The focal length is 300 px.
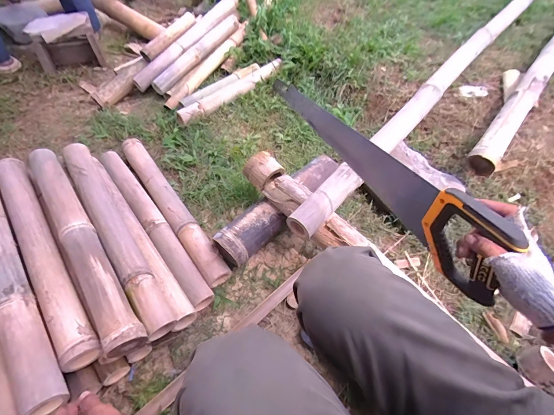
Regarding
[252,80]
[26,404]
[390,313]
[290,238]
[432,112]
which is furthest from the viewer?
[252,80]

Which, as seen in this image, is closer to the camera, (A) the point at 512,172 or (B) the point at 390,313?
(B) the point at 390,313

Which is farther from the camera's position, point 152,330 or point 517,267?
point 152,330

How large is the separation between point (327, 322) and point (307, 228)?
0.342m

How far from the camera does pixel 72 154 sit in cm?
83.8

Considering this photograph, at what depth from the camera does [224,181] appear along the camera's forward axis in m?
0.943

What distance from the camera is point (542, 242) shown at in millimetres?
775

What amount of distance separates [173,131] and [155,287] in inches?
25.22

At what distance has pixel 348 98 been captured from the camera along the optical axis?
1152mm

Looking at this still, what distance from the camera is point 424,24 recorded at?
1387mm

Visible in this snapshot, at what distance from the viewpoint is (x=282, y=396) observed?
0.233 meters

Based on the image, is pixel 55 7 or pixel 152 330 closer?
pixel 152 330

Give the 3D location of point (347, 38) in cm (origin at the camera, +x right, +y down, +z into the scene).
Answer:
(30.5, -72.9, 130.8)

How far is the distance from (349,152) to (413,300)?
32.7 cm

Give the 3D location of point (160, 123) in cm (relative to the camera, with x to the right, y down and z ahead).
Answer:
(-43.8, -31.6, 113.4)

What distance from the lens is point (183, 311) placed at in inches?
26.14

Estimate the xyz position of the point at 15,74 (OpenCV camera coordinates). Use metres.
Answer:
(-1.188, -0.602, 1.374)

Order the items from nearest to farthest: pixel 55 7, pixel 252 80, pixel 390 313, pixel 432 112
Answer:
pixel 390 313 < pixel 432 112 < pixel 252 80 < pixel 55 7

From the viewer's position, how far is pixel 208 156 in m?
1.023

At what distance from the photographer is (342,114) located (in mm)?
1109

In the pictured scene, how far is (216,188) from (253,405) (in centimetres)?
76.2

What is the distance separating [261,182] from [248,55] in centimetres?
85.0

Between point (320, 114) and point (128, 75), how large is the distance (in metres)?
0.959
